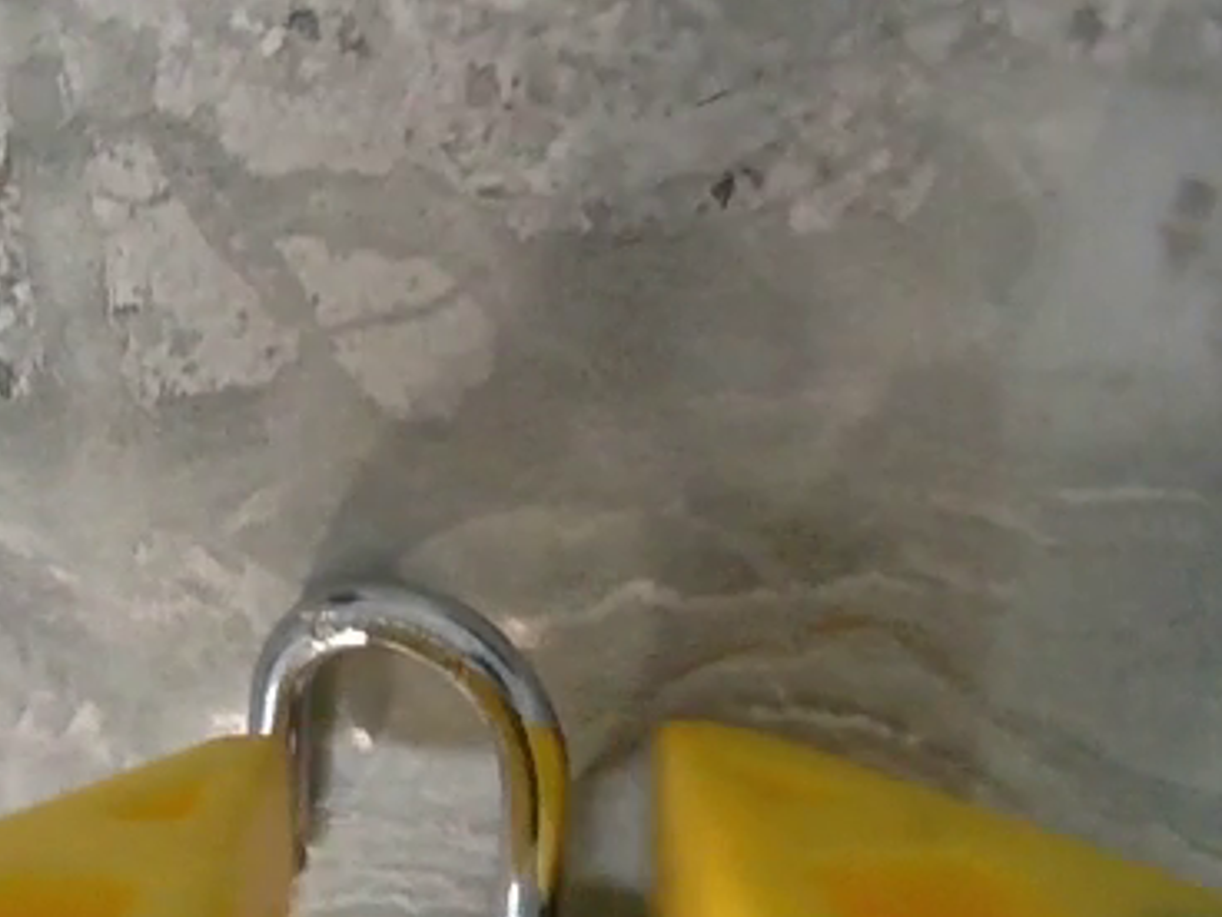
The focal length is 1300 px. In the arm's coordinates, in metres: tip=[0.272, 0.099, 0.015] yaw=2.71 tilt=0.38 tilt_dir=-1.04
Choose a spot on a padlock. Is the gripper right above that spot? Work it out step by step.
Padlock: at (536, 835)
Spot straight below the gripper: (485, 779)
Offset right in the picture ~ 0.004 m
Offset up in the picture ~ -0.004 m
Picture right, in the arm's axes = (cos(yaw), sin(yaw)) = (cos(2.71), sin(2.71)) = (-0.908, 0.418)
Picture up, in the arm's axes = (-sin(yaw), cos(yaw)) = (-0.418, -0.908)
Move = offset right * picture right + offset up * picture up = 0.004 * (-0.908, 0.418) + (-0.004) * (-0.418, -0.908) = (-0.002, 0.005) m
New position = tip + move = (0.272, 0.099) + (-0.002, 0.005) = (0.270, 0.104) m
Distance to move = sqrt((-0.002)**2 + 0.005**2) = 0.005 m
Lined up (within 0.02 m)? 0.005 < 0.02, so yes
